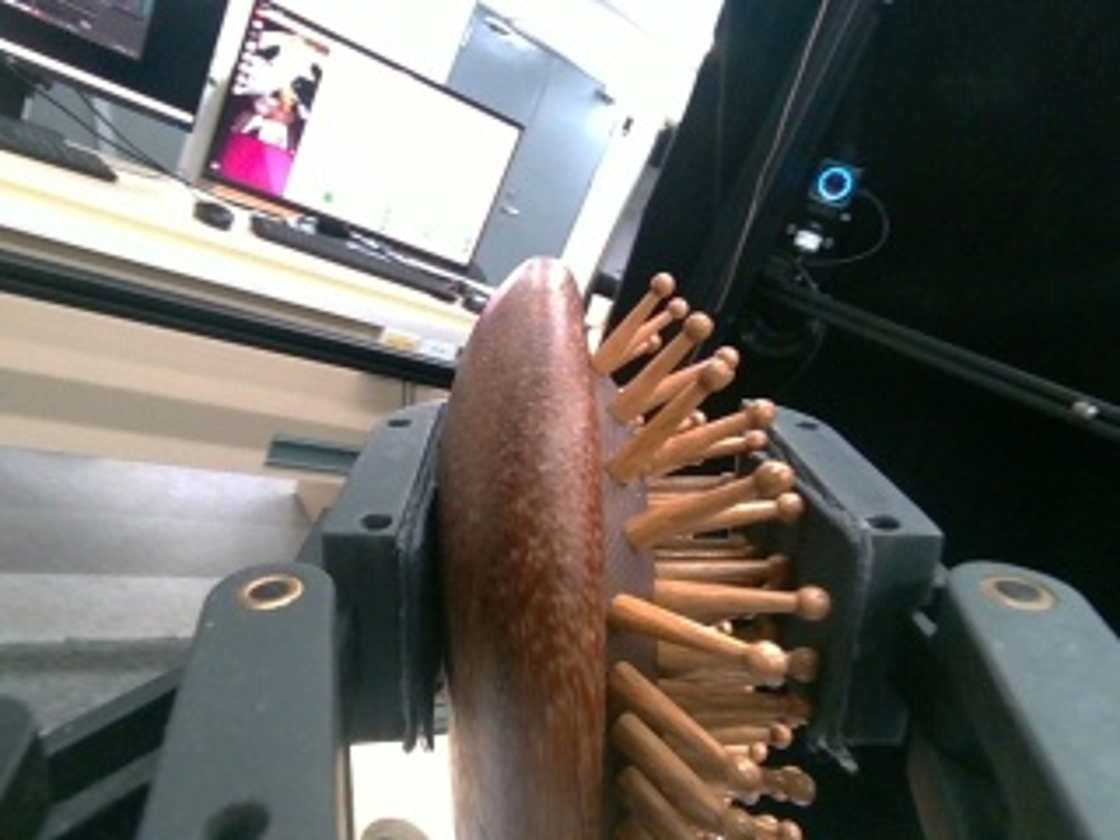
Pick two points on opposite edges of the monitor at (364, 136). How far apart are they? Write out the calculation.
Actual span ~ 61.7 cm
Edges: (228, 90), (502, 184)
Span in pixels = sqrt((502 - 228)**2 + (184 - 90)**2) = 290 px
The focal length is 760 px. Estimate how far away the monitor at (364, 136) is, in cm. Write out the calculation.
Distance from the camera = focal length * actual span / span in pixels = 760 * 61.7 / 290 = 161.7 cm
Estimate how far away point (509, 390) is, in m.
0.085
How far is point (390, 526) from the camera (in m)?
0.080
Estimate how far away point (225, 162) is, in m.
1.505
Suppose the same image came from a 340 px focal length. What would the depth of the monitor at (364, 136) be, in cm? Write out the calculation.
Distance from the camera = focal length * actual span / span in pixels = 340 * 61.7 / 290 = 72.3 cm
